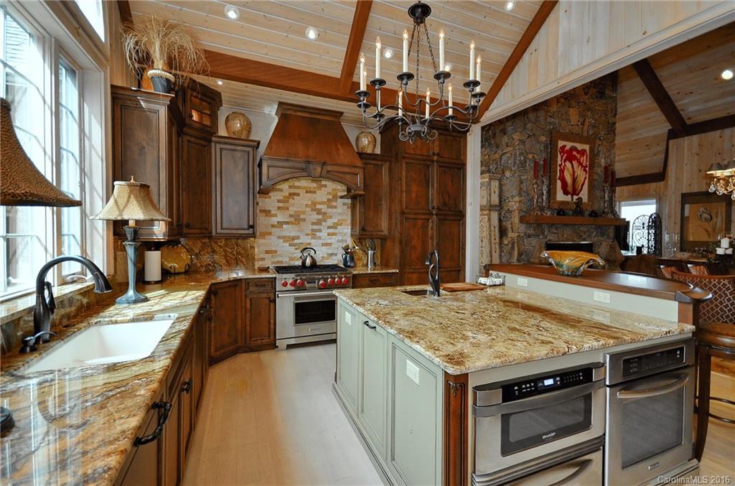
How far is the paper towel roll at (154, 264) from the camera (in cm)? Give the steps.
Endpoints: (153, 250), (153, 282)
Actual span ≈ 30.8 cm
Apparent span = 282 - 250 = 32 px
Focal length ≈ 310 px
Distance = focal length * actual span / apparent span = 310 * 30.8 / 32 = 298.4 cm
